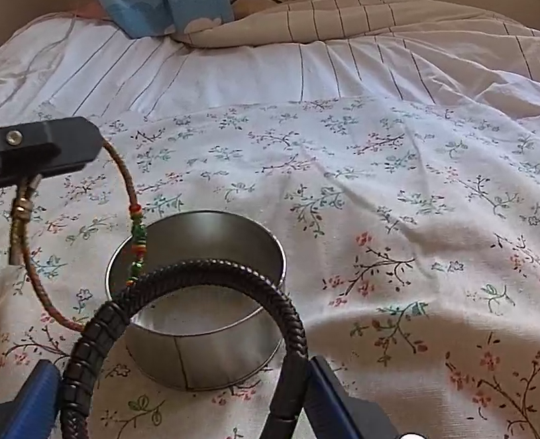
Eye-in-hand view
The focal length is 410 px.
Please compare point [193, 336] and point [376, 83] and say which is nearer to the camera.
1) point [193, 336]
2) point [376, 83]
1
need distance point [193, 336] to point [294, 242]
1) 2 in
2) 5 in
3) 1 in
2
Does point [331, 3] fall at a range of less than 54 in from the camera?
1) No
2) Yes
2
